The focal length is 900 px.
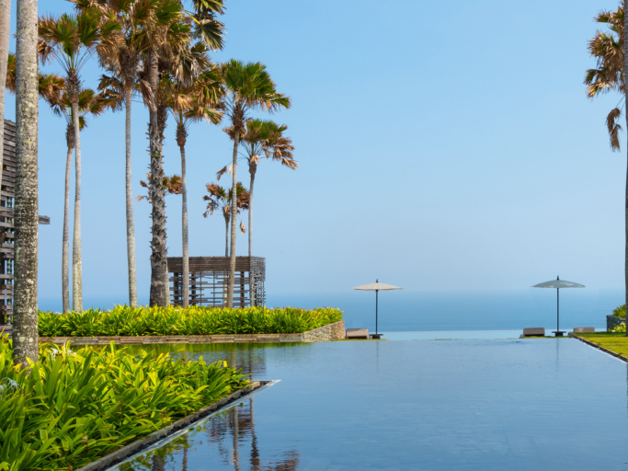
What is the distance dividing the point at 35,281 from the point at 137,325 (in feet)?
58.6

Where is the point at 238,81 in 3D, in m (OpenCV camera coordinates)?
(-3.65, -7.74, 46.27)

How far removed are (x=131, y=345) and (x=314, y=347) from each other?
18.7 ft

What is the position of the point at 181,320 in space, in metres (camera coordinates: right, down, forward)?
(-4.36, 2.88, 31.37)

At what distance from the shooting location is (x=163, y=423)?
492 inches

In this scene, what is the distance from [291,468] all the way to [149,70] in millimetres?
26401

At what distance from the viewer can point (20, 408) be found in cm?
970

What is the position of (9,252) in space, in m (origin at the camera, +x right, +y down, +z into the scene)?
(-8.53, 0.49, 27.26)

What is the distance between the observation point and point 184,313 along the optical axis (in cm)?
3262

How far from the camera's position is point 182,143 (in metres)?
48.3

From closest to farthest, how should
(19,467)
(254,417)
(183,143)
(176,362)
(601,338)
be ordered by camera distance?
1. (19,467)
2. (254,417)
3. (176,362)
4. (601,338)
5. (183,143)

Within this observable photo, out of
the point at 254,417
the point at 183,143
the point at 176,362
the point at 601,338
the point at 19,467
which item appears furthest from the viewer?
the point at 183,143

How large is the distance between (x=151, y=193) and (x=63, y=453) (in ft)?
80.4

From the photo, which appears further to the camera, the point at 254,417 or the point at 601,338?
the point at 601,338

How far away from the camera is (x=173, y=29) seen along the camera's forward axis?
112ft

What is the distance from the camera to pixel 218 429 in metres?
12.4

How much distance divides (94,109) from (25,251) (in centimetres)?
3785

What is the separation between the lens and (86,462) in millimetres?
10039

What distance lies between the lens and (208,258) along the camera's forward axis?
53.3 metres

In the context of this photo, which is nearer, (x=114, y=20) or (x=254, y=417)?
(x=254, y=417)

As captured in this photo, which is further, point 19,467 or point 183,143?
point 183,143

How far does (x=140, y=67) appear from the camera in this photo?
3661 cm

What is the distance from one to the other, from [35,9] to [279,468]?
8149mm
